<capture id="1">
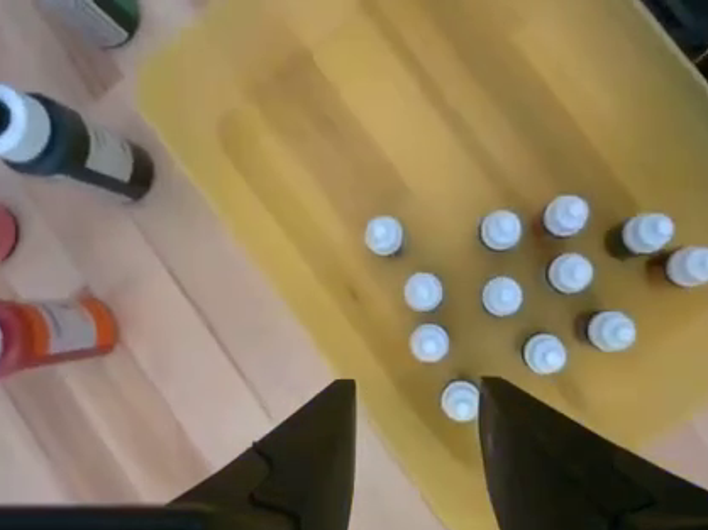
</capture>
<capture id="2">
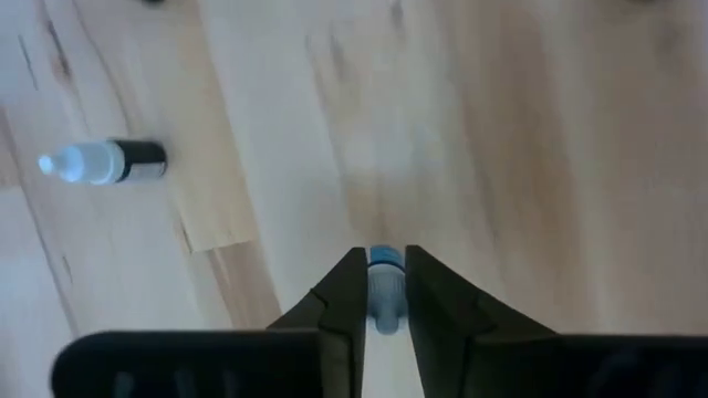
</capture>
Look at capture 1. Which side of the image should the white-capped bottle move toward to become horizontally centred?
Left
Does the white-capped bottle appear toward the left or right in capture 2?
Left
